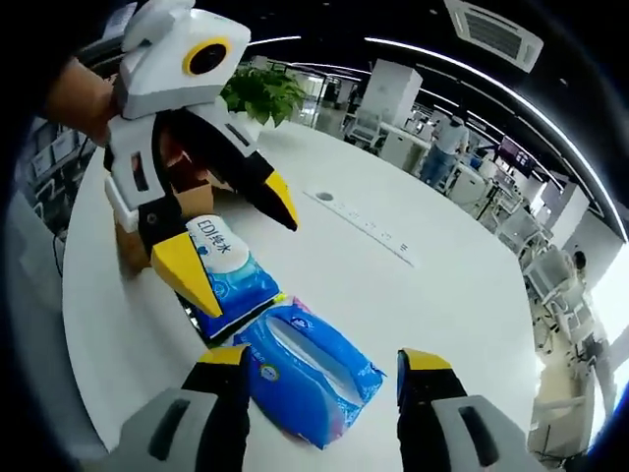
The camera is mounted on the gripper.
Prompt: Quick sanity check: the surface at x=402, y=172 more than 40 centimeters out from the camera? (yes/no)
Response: Yes

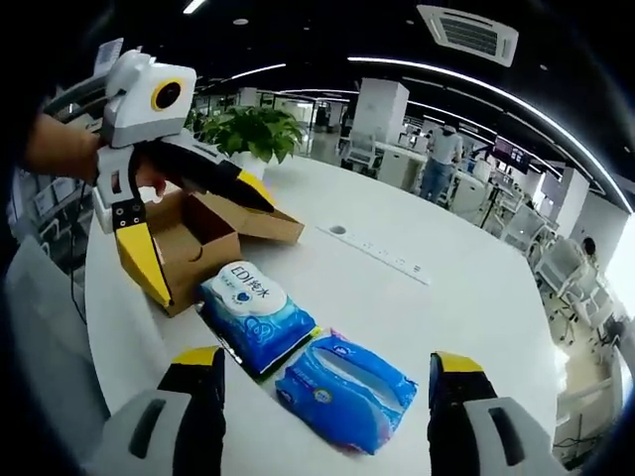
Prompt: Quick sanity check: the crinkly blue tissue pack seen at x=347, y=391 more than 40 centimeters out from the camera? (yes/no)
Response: No

